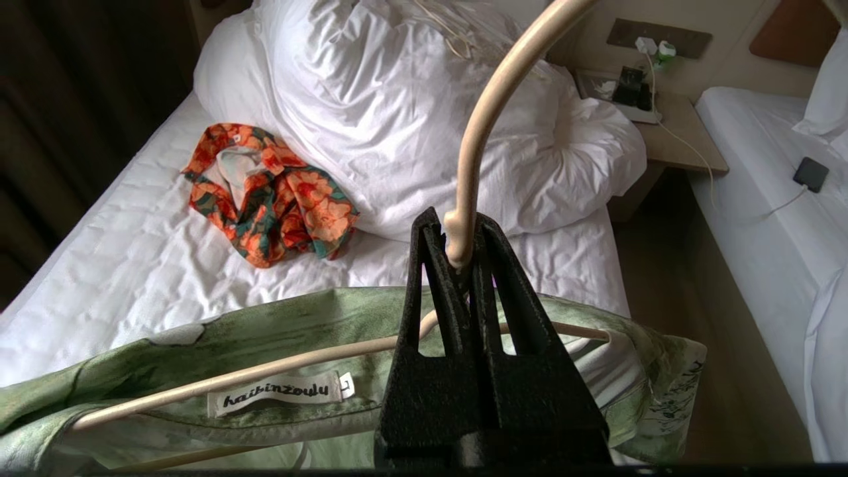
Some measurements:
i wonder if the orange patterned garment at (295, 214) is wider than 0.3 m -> no
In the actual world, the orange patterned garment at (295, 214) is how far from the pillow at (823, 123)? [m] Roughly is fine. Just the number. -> 1.7
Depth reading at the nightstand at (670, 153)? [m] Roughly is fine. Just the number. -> 1.4
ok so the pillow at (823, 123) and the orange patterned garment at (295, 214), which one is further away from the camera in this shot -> pillow
